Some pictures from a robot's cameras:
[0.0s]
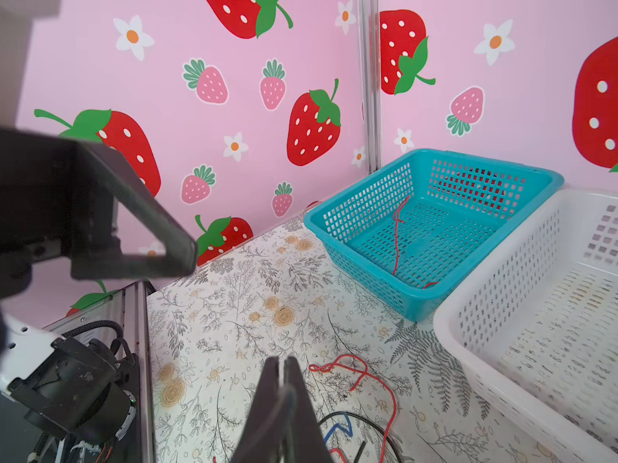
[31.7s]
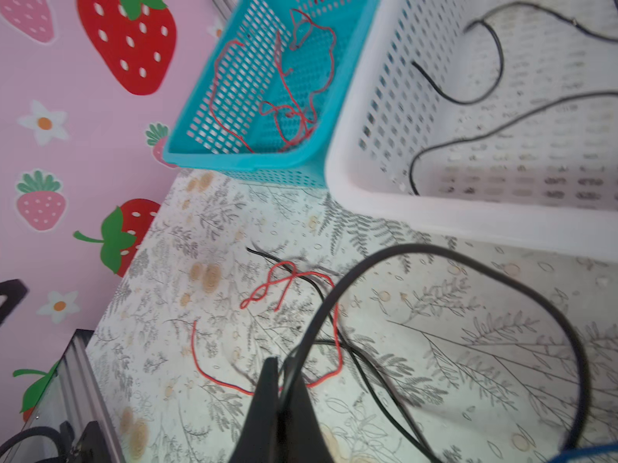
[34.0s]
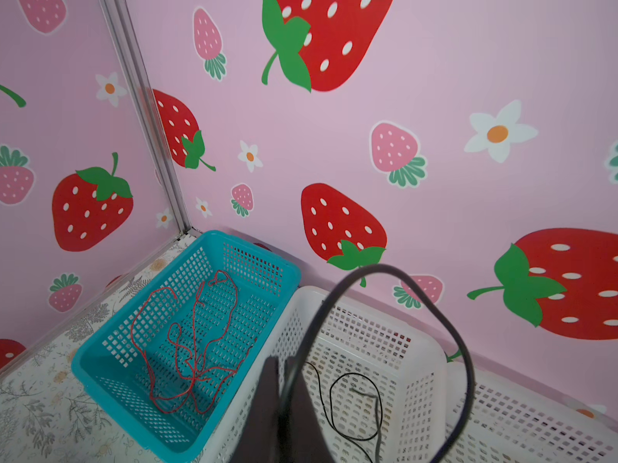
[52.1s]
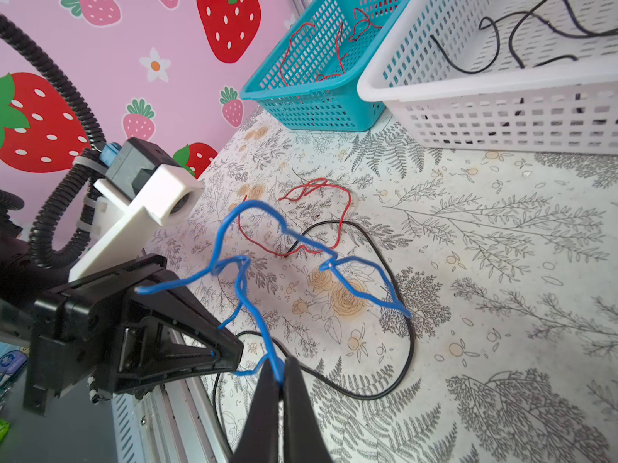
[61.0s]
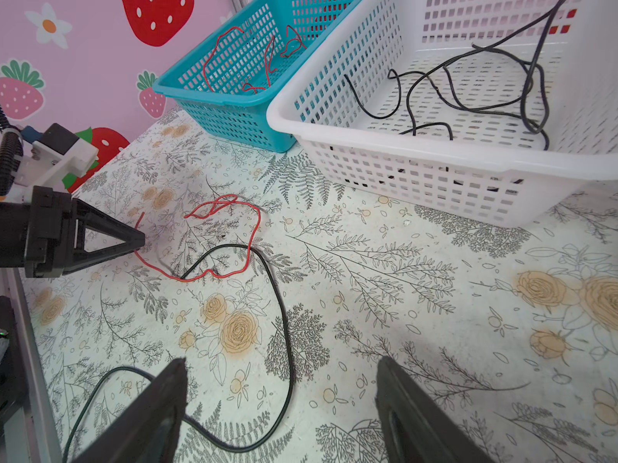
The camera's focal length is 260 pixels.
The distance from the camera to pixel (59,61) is 44 cm.
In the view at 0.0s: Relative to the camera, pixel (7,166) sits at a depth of 9 cm.
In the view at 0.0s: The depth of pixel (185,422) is 35 cm.
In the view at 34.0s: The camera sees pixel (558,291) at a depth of 38 cm.
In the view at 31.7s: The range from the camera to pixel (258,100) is 42 cm.
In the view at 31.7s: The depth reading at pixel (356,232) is 27 cm.
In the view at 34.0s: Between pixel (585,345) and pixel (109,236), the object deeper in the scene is pixel (109,236).
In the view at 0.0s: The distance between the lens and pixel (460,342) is 32 cm.
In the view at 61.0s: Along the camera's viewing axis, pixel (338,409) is 20 cm out.
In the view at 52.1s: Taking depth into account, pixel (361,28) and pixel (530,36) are 34 cm apart.
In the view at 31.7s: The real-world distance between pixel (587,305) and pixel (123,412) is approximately 49 cm.
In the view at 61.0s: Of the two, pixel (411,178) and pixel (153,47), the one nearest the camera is pixel (411,178).
